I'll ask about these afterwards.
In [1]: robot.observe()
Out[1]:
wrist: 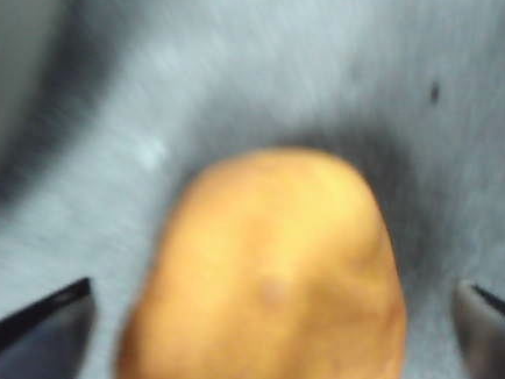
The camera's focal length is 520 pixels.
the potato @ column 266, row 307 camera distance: 3.9 inches
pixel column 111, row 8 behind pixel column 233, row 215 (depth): 2.5 inches
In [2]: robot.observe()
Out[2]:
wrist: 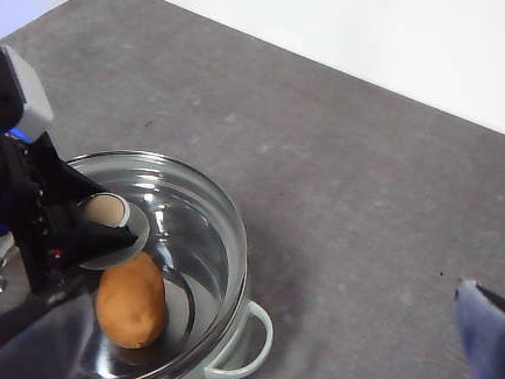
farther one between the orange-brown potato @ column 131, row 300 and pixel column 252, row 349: pixel column 252, row 349
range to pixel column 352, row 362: 21.7 inches
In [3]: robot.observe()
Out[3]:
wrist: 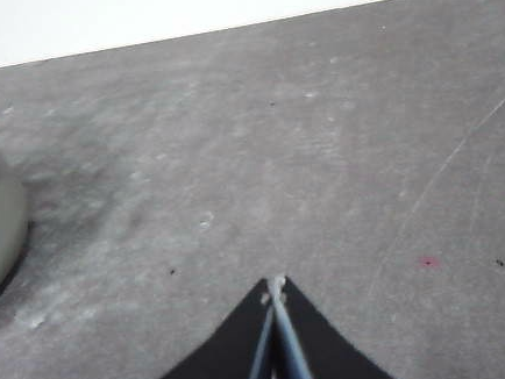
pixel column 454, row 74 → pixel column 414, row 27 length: 5.8 inches
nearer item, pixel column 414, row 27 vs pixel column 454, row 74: pixel column 454, row 74
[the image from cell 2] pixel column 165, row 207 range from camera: 20.9 inches
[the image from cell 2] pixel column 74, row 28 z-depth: 37.1 inches
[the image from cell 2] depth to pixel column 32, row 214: 14.8 inches
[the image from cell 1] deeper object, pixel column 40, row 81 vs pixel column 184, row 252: pixel column 40, row 81
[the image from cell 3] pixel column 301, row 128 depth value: 18.2 inches
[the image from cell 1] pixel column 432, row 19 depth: 6.2 inches
